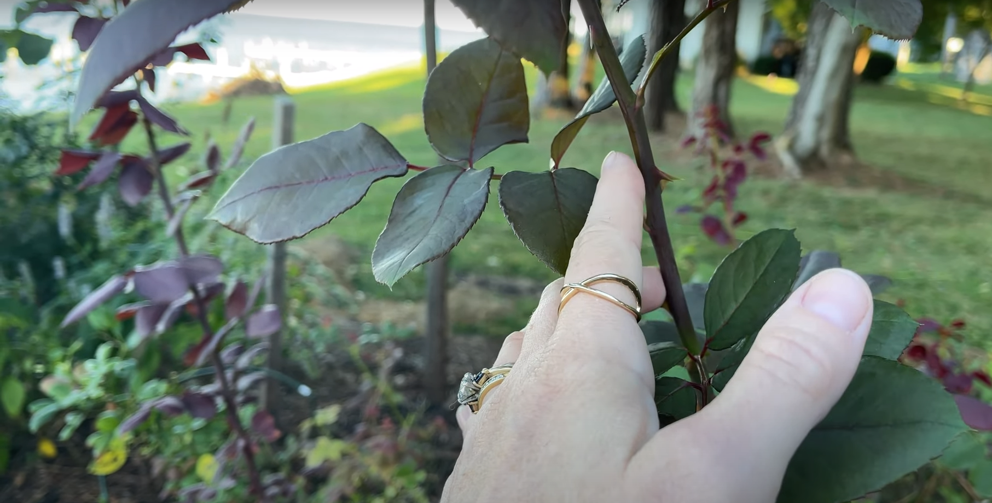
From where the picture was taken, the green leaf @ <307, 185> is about 7.8 in away.
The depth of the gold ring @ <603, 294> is 7.9 in.
